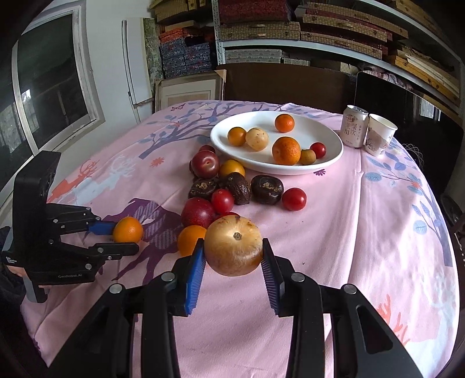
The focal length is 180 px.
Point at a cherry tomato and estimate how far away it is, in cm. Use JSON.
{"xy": [294, 197], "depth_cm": 21.0}
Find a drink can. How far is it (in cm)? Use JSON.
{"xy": [354, 126], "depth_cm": 30.4}
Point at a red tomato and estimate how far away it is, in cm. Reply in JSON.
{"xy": [317, 147], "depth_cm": 28.0}
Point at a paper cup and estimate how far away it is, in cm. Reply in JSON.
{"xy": [375, 138], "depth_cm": 28.3}
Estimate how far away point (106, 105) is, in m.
0.968
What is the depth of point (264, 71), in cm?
94.0
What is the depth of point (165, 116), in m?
0.550
